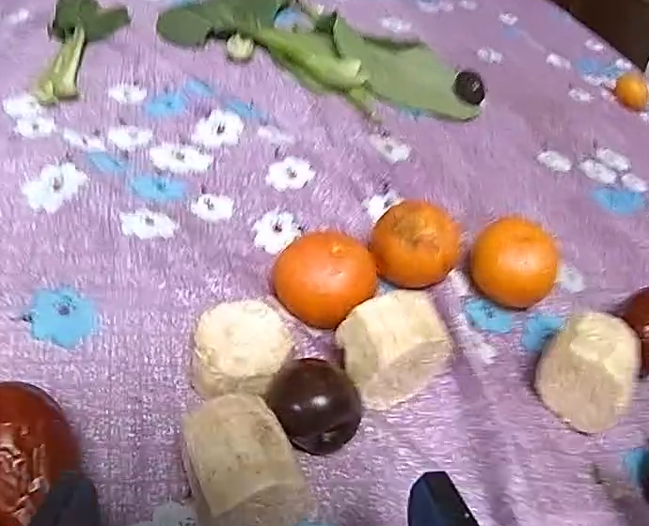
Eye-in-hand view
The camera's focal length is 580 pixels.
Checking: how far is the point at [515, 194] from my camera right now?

0.29 meters.

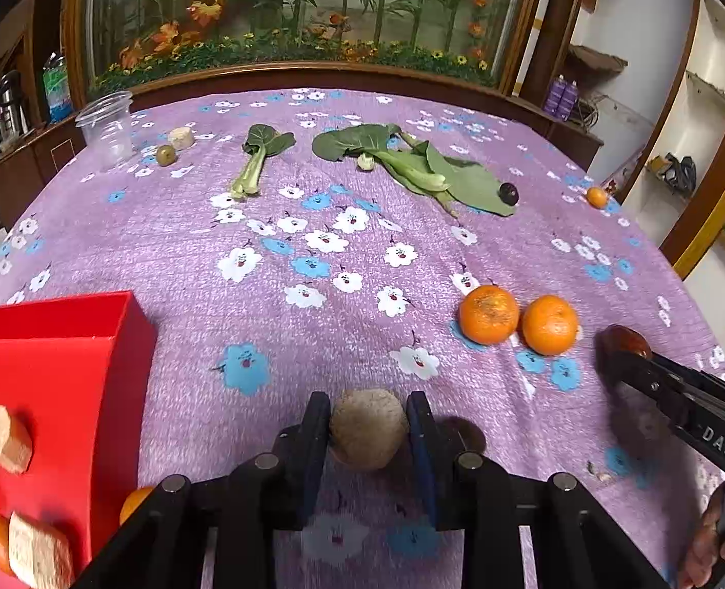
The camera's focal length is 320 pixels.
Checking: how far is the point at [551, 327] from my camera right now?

0.15 meters.

